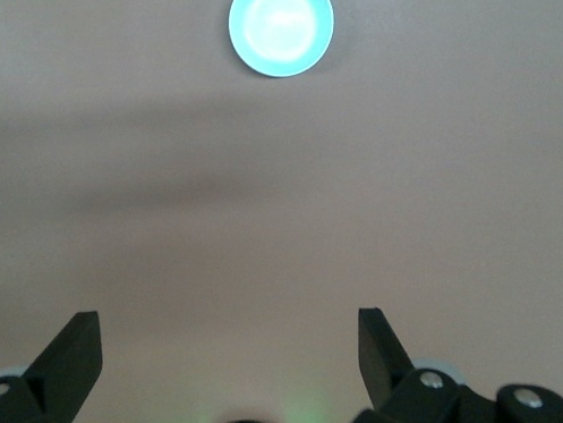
[request] L/R offset to the blue bowl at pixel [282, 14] from the tips (centimetres)? No need to be exact.
[reply] My estimate is 4 centimetres to the right.
[request] in the cam frame, jaws up or down toward the blue bowl
[reply] Up in the wrist-cam view.
[request] Given the gripper's current pointing direction, how far ahead of the fingertips is the blue bowl (centimetres)? No need to be exact.
[reply] That'd be 39 centimetres.
